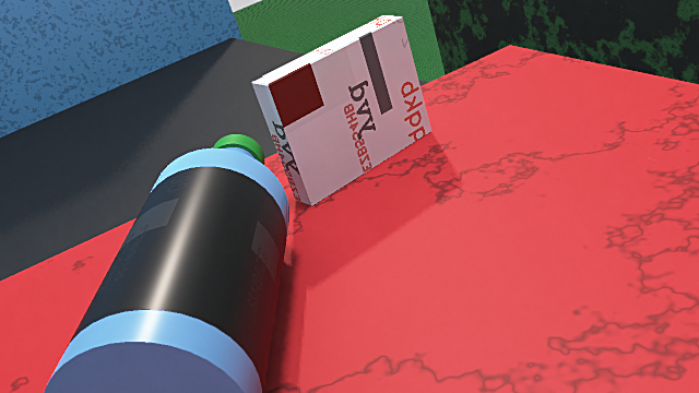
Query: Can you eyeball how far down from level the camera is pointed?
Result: approx. 27 deg
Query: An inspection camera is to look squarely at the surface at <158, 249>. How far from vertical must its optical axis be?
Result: approx. 8 deg
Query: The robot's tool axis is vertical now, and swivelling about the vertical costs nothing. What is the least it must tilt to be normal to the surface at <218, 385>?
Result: approx. 90 deg
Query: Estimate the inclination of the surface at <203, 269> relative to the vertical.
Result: approx. 51 deg
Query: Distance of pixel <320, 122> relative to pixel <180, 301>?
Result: approx. 7 inches
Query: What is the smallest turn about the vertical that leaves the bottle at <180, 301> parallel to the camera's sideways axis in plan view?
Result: approx. 90 deg
